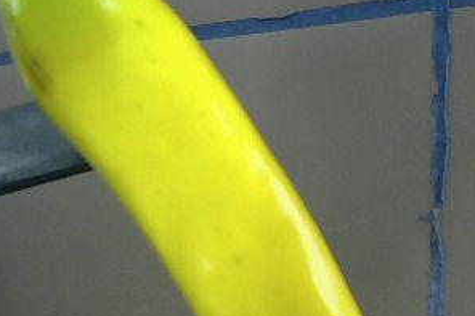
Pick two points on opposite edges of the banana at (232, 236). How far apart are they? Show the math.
True span ~ 2.2 cm
Opposite edges: (170, 273), (298, 199)
Span in the image = sqrt((298 - 170)**2 + (273 - 199)**2) = 148 px
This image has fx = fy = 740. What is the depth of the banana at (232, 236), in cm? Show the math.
Distance = focal length * true span / span in the image = 740 * 2.2 / 148 = 11.0 cm
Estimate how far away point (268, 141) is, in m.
0.417
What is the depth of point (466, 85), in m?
0.362
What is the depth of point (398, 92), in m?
0.379
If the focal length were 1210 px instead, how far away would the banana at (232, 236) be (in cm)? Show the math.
Distance = focal length * true span / span in the image = 1210 * 2.2 / 148 = 18.0 cm
